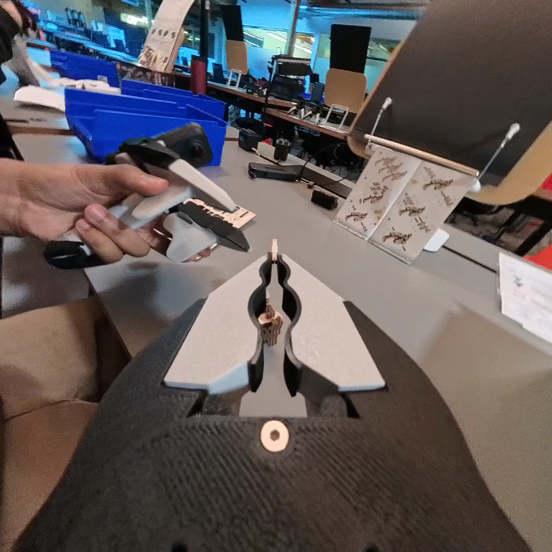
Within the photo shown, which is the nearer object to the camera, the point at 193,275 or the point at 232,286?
the point at 232,286

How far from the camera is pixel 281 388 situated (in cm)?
20.3

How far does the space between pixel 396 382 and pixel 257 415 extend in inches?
5.96

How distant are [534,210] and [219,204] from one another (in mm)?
1977

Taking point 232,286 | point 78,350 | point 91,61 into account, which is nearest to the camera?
point 232,286

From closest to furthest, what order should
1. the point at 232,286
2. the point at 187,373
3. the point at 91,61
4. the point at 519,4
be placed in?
the point at 187,373
the point at 232,286
the point at 519,4
the point at 91,61

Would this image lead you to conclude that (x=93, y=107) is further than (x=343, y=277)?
Yes

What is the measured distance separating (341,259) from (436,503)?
0.363 metres

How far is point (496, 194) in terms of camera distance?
375mm

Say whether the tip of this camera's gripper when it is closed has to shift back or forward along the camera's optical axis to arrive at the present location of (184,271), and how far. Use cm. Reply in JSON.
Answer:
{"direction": "forward", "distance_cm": 13.9}

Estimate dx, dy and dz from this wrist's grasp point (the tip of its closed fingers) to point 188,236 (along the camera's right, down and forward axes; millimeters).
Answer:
(-83, -23, 69)

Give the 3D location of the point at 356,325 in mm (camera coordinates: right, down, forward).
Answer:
(29, 18, 83)

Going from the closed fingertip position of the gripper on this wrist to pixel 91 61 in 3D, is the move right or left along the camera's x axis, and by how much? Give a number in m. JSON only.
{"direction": "left", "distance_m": 0.894}

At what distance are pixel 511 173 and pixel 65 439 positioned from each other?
0.646 m

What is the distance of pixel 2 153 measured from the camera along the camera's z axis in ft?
2.240

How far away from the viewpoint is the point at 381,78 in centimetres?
46.7

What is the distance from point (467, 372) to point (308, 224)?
0.327m

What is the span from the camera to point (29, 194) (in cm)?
18.7

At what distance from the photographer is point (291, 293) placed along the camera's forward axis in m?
0.101

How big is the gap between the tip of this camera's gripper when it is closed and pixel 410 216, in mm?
372

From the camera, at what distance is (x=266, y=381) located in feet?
0.671

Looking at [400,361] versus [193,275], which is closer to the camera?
[400,361]

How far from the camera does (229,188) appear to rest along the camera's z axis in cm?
52.5

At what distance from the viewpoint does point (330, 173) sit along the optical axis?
80.2cm

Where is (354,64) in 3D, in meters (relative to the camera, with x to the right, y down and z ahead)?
(0.541, -1.455, 1.593)

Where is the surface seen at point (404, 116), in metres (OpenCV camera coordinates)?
(0.244, -0.302, 0.439)

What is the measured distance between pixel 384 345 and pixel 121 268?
0.298 metres
